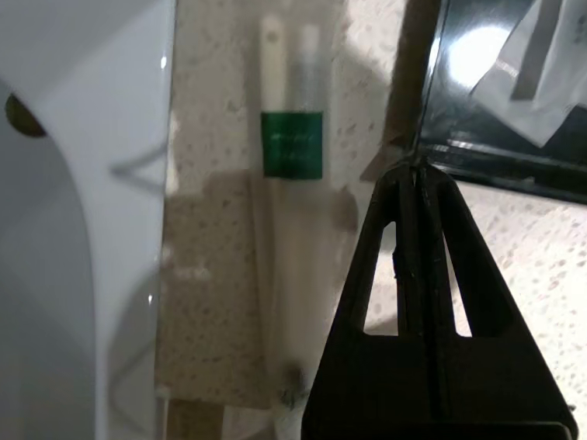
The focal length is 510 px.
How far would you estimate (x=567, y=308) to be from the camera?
0.748 feet

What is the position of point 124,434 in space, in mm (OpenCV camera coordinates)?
(-175, 228, 570)

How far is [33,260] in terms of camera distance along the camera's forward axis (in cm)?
105.6

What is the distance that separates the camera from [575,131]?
19.8 cm

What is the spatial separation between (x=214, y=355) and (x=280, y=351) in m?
0.034

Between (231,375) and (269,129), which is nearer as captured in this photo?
(269,129)

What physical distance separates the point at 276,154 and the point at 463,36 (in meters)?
0.092

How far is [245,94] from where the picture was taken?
0.731 feet

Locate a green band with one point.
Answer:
[292, 146]

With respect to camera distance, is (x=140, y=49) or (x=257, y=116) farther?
(x=140, y=49)

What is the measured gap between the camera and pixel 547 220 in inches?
8.57

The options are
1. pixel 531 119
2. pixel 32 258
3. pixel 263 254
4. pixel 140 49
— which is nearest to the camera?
pixel 531 119

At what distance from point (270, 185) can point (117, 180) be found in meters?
0.303

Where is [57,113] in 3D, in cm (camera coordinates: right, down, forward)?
(-20.9, -9.7, 48.5)

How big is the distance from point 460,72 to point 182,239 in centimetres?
14.7

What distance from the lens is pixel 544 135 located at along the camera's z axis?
7.85 inches

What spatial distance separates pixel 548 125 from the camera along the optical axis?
0.647 feet

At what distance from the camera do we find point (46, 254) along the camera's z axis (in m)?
1.050
